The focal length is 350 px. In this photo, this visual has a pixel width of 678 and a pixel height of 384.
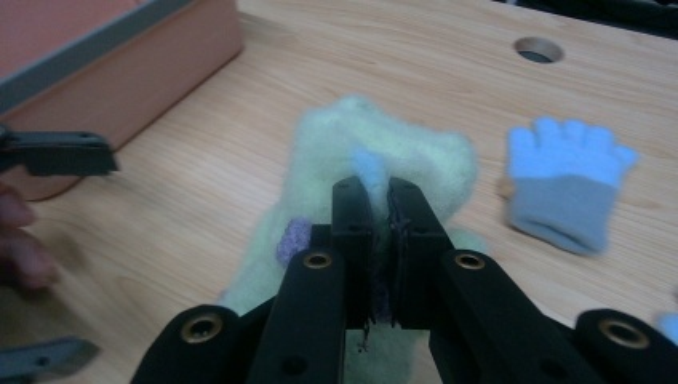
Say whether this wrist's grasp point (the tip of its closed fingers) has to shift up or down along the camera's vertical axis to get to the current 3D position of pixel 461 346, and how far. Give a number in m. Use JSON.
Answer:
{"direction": "down", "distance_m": 0.021}

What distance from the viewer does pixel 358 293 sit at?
75 mm

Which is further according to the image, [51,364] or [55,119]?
[55,119]

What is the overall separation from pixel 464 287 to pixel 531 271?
0.616ft

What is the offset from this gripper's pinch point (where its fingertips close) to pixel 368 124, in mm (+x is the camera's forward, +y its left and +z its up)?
(16, -2, 31)

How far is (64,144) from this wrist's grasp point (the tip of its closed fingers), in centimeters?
15.7

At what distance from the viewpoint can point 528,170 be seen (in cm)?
25.5

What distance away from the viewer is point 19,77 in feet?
0.649

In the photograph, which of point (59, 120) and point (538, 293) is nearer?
point (538, 293)

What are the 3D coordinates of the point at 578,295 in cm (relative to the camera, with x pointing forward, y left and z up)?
(20.8, -14.4, -6.2)

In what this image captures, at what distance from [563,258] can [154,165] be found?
300mm

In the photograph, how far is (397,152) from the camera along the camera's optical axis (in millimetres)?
115

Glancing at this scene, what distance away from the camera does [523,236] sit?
232 millimetres

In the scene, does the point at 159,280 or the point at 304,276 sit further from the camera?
the point at 159,280

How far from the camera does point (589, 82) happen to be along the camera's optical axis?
329 mm

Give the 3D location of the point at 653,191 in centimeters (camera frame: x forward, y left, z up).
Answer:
(25.3, -23.1, 0.0)

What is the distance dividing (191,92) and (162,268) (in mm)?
178

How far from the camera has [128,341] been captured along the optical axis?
195mm

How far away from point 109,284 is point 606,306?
30.1 centimetres

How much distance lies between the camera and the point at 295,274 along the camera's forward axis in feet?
0.212

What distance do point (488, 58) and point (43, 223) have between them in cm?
40.9

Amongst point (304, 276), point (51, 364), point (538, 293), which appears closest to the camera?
point (304, 276)

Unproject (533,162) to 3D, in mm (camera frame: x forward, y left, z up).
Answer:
(260, -146, 22)

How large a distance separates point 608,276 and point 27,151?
329 mm

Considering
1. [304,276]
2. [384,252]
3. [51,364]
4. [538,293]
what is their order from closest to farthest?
[304,276] < [384,252] < [51,364] < [538,293]

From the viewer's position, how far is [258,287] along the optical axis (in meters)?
0.121

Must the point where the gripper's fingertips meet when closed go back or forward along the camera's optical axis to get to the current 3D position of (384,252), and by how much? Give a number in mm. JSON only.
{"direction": "back", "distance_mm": 26}
